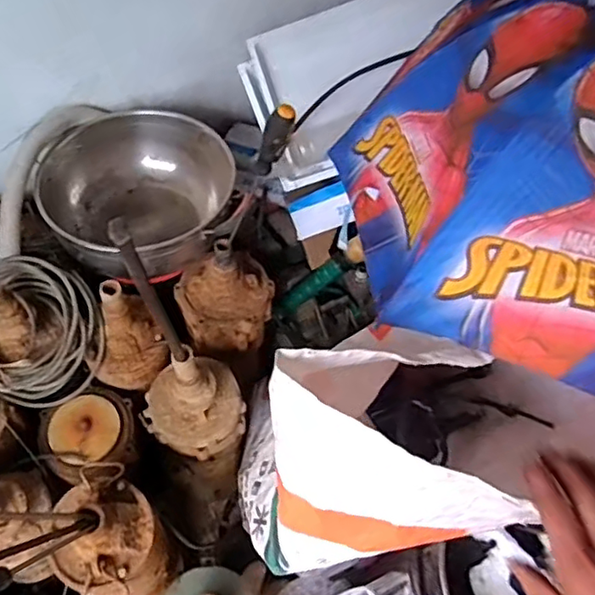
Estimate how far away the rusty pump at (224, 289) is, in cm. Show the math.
Edges: (224, 238), (224, 353)
True span ≈ 20.0 cm
Apparent span = 353 - 238 = 115 px
Focal length ≈ 590 px
Depth = focal length * true span / apparent span = 590 * 20.0 / 115 = 102.6 cm
